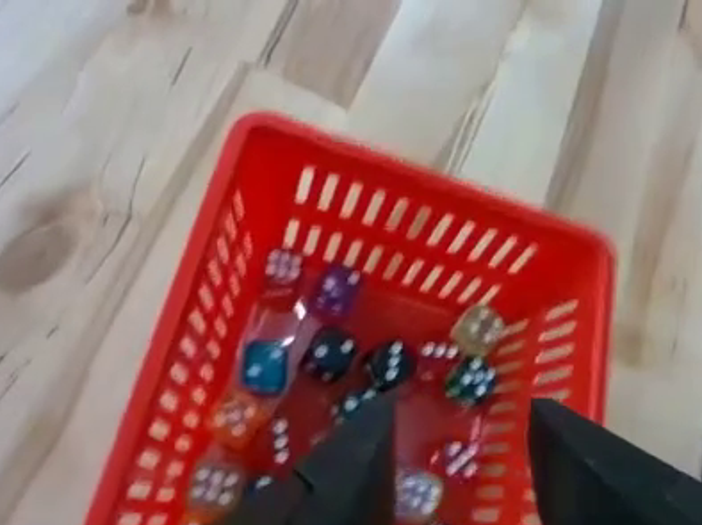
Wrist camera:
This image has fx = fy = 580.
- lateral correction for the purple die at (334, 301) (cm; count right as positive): -3.4
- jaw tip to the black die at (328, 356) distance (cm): 8.2
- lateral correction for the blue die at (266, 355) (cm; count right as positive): -5.4
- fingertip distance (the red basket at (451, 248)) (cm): 8.6
